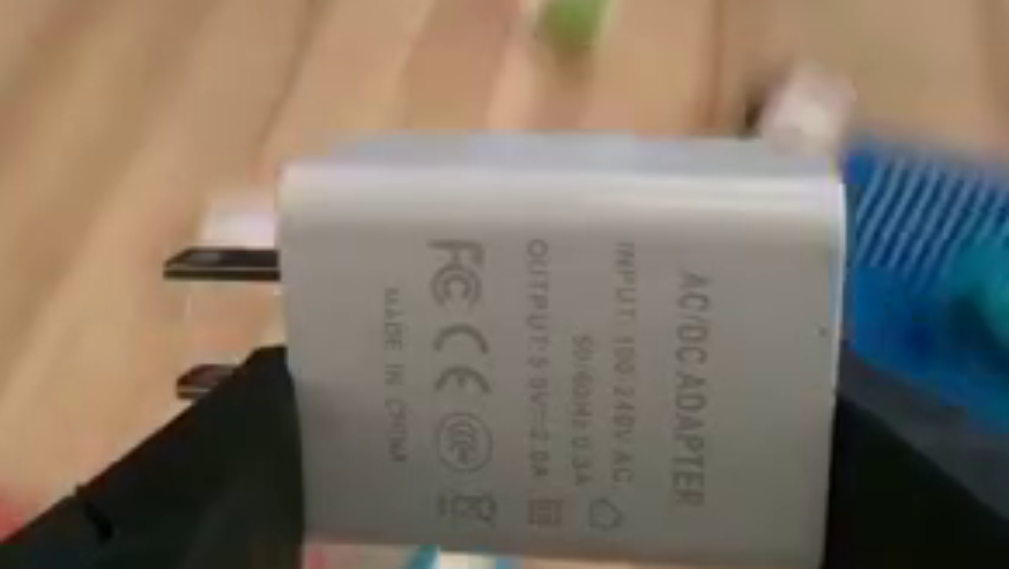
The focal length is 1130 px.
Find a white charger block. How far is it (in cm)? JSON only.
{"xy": [563, 289], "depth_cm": 9.7}
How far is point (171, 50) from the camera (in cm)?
51.8
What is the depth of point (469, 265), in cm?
9.8
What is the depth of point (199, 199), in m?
0.461
